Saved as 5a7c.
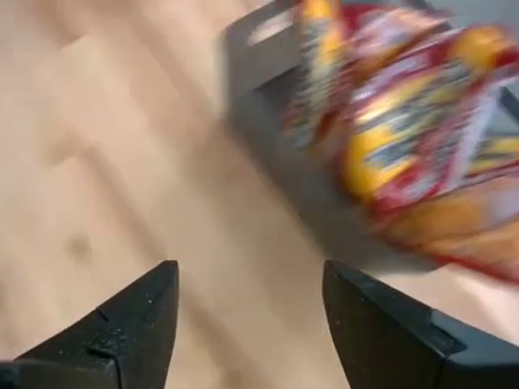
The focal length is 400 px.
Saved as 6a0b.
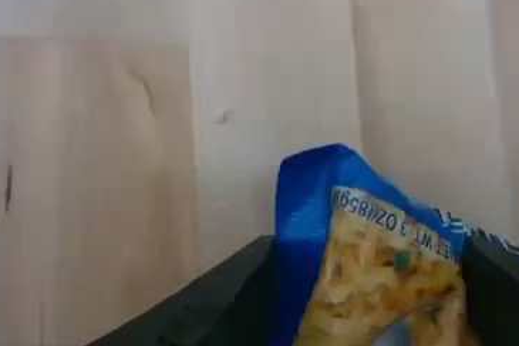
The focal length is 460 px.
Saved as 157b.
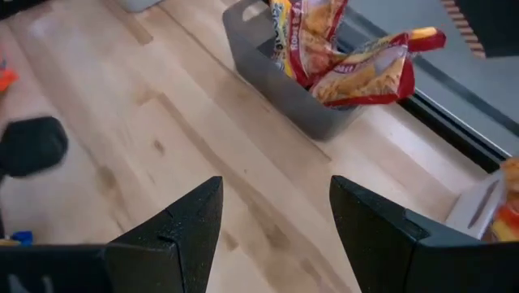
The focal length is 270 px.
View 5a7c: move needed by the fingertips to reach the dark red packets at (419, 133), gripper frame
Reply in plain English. Estimate: 9.8 centimetres right, 2.3 centimetres up and 12.5 centimetres forward.
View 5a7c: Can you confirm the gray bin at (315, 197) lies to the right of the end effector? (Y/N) Y
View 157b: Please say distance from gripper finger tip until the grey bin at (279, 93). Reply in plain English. The grey bin at (279, 93) is 22.1 centimetres away.
